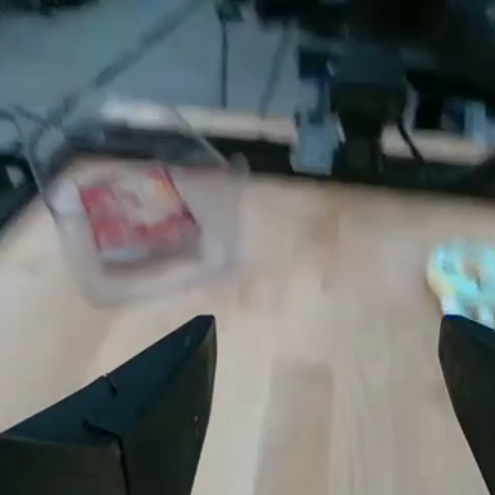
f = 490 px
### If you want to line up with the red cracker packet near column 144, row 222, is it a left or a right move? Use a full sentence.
Compared with the jaws, the red cracker packet near column 144, row 222 is off to the left.

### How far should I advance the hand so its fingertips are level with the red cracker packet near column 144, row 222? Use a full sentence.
To be level with the red cracker packet near column 144, row 222, the gripper must still advance 335 millimeters.

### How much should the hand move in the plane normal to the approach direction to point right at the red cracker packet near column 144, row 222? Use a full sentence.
The in-plane displacement from the gripper axis to the red cracker packet near column 144, row 222 amounts to 140 millimeters to the left and 76 millimeters down.

